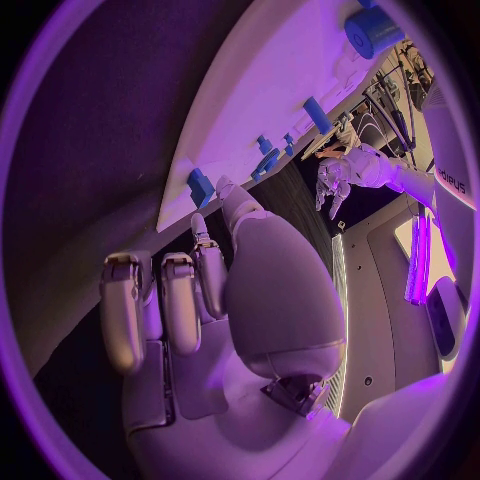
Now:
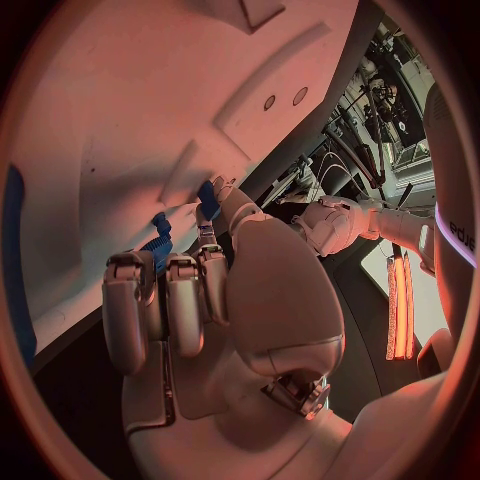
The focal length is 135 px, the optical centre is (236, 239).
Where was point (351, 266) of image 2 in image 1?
[386, 233]
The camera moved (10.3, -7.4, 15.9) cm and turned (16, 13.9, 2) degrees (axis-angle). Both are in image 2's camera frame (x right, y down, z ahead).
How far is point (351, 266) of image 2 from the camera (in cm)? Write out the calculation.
Match in image 1: (386, 233)
Lens distortion: too large to triangulate
Depth: about 192.1 cm
